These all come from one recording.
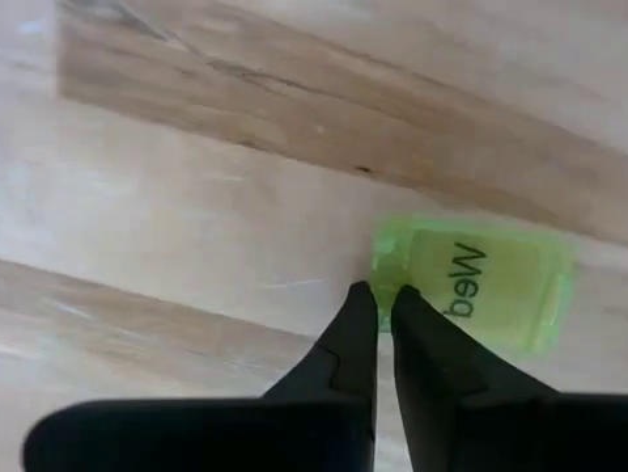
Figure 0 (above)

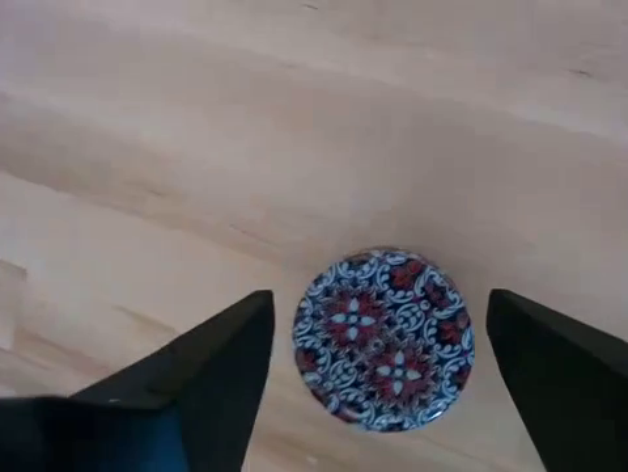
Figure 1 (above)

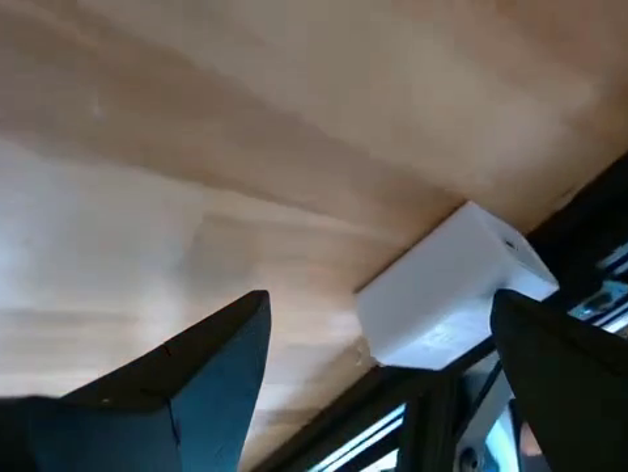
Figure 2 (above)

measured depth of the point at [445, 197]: 11 cm
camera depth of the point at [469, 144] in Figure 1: 17 cm
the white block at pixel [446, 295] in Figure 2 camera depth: 10 cm
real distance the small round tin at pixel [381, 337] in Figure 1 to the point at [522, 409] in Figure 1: 6 cm
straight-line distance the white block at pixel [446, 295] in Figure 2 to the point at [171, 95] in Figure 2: 8 cm
